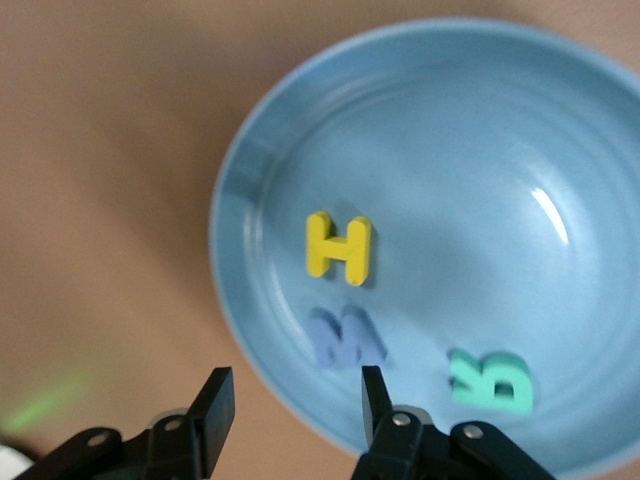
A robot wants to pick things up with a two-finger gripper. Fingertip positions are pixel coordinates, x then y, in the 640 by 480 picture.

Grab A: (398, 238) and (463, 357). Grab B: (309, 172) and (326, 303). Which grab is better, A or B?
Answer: B

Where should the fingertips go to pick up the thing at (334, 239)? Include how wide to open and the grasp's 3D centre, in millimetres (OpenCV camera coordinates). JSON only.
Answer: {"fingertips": [[294, 236], [394, 253]], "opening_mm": 51, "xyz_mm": [9, 1, 184]}

